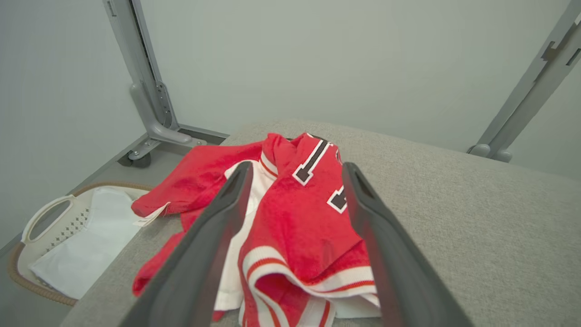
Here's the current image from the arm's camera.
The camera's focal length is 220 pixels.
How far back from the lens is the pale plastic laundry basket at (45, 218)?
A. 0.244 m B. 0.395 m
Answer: B
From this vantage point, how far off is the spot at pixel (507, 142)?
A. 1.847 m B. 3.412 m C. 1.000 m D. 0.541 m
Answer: D
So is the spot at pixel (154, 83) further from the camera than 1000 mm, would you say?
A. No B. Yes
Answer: A
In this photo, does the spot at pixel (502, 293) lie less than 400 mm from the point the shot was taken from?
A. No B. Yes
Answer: B
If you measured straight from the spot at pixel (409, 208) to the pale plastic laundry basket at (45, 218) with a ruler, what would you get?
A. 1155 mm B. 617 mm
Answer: B
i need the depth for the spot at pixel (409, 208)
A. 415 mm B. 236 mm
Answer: B
